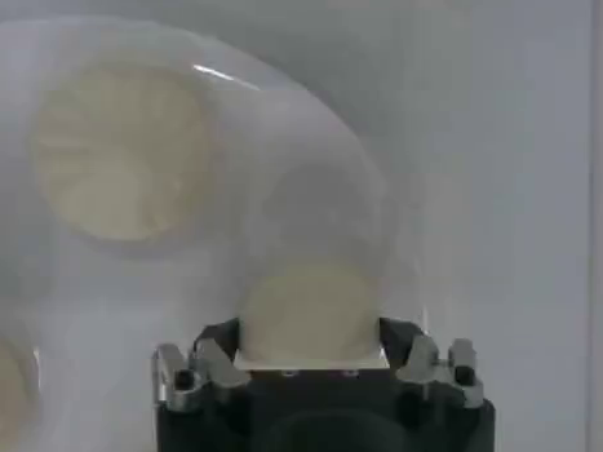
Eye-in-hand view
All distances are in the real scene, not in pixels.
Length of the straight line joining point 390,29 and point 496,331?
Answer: about 20 cm
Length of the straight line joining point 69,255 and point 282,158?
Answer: about 11 cm
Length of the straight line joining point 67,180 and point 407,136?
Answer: about 19 cm
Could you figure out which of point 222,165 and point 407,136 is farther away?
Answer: point 407,136
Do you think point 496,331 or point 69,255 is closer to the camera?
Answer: point 69,255
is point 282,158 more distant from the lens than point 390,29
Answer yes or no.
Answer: no
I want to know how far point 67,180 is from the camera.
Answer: about 19 cm
